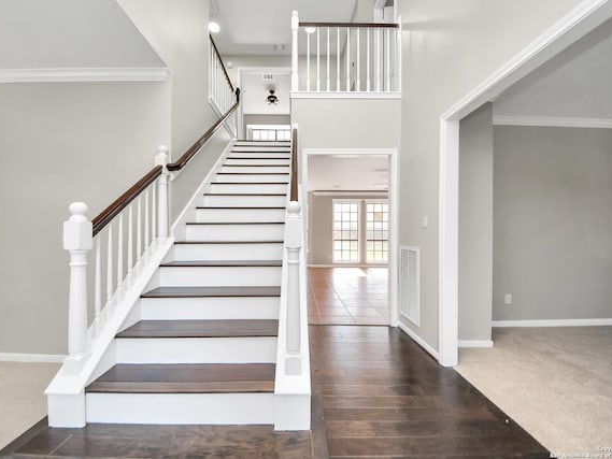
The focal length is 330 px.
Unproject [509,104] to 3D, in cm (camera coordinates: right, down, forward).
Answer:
(232, -143, 382)

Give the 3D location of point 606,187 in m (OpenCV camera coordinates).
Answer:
(3.92, -0.55, 4.40)

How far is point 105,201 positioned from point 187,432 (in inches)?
90.0

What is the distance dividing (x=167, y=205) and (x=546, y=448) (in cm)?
306

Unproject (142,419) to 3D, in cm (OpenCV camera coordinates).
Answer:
(-84, 97, 166)

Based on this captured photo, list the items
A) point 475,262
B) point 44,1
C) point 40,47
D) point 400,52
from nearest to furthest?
1. point 44,1
2. point 40,47
3. point 475,262
4. point 400,52

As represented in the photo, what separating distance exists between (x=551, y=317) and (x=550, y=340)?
0.71 meters

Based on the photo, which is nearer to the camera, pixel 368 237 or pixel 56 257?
pixel 56 257

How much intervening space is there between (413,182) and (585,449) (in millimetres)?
2524

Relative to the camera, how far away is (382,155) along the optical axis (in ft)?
13.8

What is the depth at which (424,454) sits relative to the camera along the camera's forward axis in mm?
1789

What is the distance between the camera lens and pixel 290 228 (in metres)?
1.72

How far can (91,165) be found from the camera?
120 inches

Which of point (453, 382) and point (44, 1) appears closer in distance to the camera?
point (44, 1)

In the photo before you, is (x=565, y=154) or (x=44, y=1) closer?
(x=44, y=1)

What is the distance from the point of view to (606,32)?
89.8 inches

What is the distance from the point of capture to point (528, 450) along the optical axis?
6.01ft

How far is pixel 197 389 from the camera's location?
167cm

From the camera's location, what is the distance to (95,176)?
3037mm

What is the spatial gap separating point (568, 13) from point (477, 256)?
2328mm

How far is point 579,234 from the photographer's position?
4332 millimetres

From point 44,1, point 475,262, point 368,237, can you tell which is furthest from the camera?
point 368,237

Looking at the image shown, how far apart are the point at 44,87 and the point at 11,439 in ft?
9.47
